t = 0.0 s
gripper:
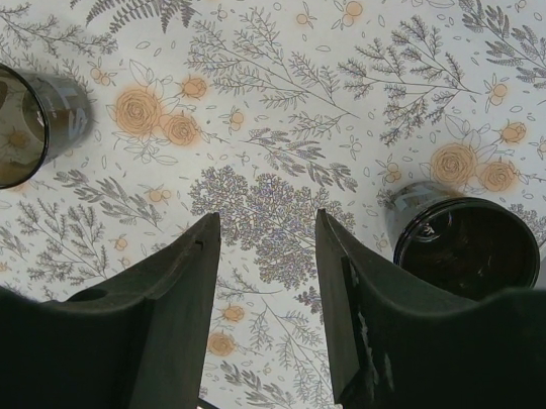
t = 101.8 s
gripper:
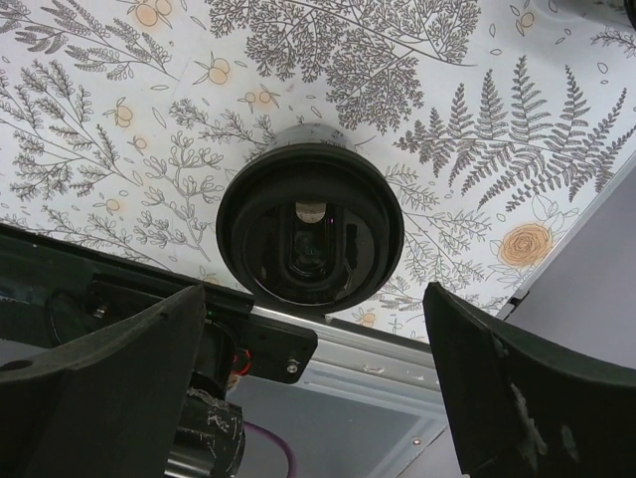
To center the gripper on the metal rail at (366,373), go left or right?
right
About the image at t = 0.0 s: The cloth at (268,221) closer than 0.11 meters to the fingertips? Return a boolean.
false
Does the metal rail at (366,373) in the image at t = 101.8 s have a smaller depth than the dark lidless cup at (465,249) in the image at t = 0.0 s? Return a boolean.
false
